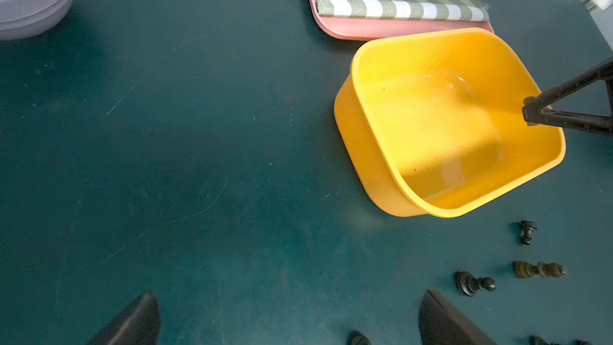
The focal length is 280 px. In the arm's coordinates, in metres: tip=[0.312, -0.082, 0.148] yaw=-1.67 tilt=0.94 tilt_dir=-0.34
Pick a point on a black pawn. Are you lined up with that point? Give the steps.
Black pawn: pixel (467, 283)
Spot straight below the gripper: (232, 303)
Error right in the picture ~ 0.220 m
Error up in the picture ~ 0.013 m
Picture right, in the arm's axes = (cos(yaw), sin(yaw)) = (cos(-1.67), sin(-1.67)) = (-0.099, -0.995)
Picture up, in the arm's axes = (-sin(yaw), cos(yaw)) = (0.995, -0.099)
Move = error right * picture right + error up * picture up = 0.220 * (-0.099, -0.995) + 0.013 * (0.995, -0.099) = (-0.009, -0.220) m
Goal = tip + move = (0.312, -0.082) + (-0.009, -0.220) = (0.303, -0.302) m
Length of the move = sqrt((-0.009)**2 + (-0.220)**2) = 0.220 m
Lined up (within 0.02 m)? 0.220 >= 0.02, so no
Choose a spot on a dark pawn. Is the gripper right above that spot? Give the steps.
Dark pawn: pixel (524, 269)
Spot straight below the gripper: (232, 303)
Error right in the picture ~ 0.300 m
Error up in the picture ~ 0.026 m
Picture right, in the arm's axes = (cos(yaw), sin(yaw)) = (cos(-1.67), sin(-1.67)) = (-0.099, -0.995)
Picture up, in the arm's axes = (-sin(yaw), cos(yaw)) = (0.995, -0.099)
Move = error right * picture right + error up * picture up = 0.300 * (-0.099, -0.995) + 0.026 * (0.995, -0.099) = (-0.004, -0.301) m
Goal = tip + move = (0.312, -0.082) + (-0.004, -0.301) = (0.308, -0.383) m
Length of the move = sqrt((-0.004)**2 + (-0.301)**2) = 0.301 m
Lined up (within 0.02 m)? 0.301 >= 0.02, so no
